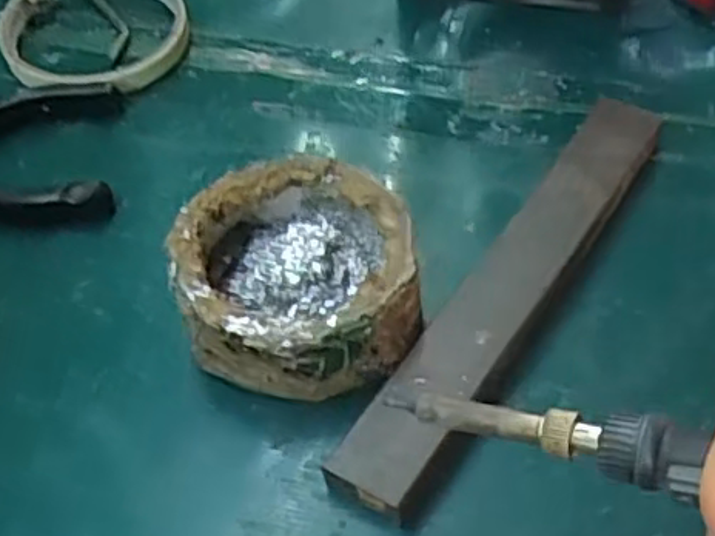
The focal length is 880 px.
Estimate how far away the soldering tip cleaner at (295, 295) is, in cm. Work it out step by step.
Edge pixels: (167, 273), (420, 273)
True size: about 9.2 cm
Apparent size = 420 - 167 = 253 px
Depth = focal length * true size / apparent size = 880 * 9.2 / 253 = 32.0 cm
